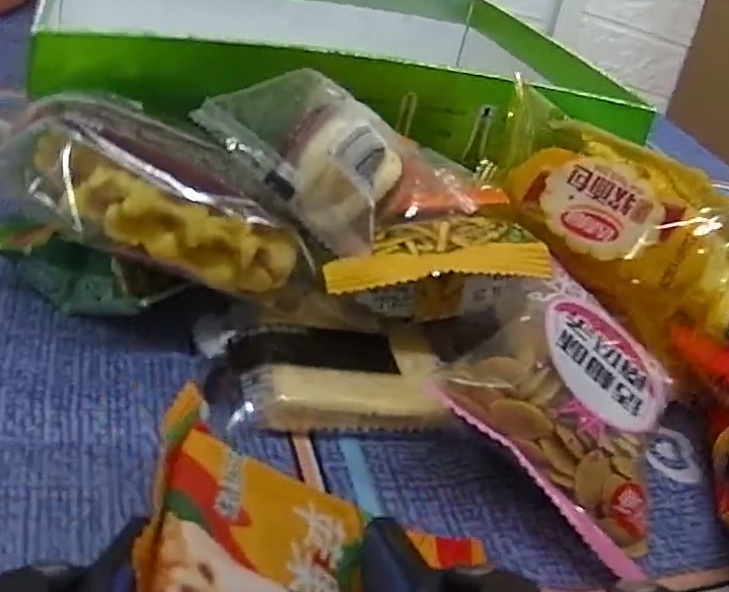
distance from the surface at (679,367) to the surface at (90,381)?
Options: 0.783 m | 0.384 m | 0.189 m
0.189 m

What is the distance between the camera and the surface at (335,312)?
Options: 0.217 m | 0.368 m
0.217 m

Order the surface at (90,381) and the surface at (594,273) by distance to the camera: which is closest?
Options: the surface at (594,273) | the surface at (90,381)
the surface at (90,381)

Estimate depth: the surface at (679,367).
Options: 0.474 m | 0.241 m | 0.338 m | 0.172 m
0.241 m

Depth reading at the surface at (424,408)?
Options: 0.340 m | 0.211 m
0.211 m

